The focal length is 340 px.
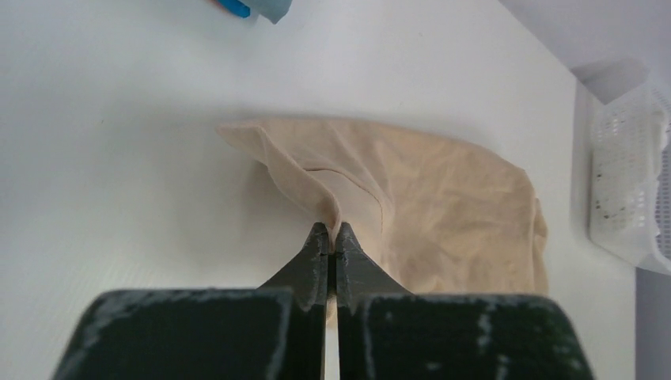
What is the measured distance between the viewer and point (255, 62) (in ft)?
1.105

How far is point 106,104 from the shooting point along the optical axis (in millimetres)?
267

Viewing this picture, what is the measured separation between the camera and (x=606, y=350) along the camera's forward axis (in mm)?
594

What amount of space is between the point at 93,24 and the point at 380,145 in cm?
28.1

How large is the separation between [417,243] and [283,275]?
0.315m

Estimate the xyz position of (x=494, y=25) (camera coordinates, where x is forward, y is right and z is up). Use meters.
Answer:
(0.558, 0.259, 0.272)

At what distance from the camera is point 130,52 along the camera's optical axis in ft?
0.925

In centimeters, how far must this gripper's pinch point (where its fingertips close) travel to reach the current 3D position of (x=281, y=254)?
18.5

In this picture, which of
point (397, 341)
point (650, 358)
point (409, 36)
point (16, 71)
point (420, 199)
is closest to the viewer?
point (397, 341)

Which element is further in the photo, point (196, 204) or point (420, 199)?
point (420, 199)

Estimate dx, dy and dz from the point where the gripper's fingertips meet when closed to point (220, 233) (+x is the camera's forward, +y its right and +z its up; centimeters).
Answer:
(14.7, -10.1, -1.8)

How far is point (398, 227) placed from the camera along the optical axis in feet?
1.244

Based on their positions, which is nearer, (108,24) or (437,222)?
(108,24)

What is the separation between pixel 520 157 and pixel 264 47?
1.393 ft

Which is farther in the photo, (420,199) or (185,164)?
(420,199)

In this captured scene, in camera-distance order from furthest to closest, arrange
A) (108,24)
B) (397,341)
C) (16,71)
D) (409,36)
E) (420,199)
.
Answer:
(409,36) > (420,199) > (108,24) > (16,71) > (397,341)

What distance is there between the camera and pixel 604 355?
58.8 centimetres

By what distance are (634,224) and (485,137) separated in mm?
296

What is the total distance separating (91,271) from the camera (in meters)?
0.248

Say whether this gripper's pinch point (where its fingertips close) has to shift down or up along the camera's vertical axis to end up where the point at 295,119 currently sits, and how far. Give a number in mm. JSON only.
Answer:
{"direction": "up", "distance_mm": 90}

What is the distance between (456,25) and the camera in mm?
506

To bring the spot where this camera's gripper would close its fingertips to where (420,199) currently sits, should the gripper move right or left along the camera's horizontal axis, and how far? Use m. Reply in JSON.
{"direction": "right", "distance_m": 0.098}

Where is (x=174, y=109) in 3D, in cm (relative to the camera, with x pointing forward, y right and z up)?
(29.2, -14.1, 7.0)

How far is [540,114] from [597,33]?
176mm

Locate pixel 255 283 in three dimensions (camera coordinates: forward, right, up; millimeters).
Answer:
(307, -74, -84)

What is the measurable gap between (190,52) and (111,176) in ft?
0.422

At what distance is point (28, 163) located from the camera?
9.40 inches
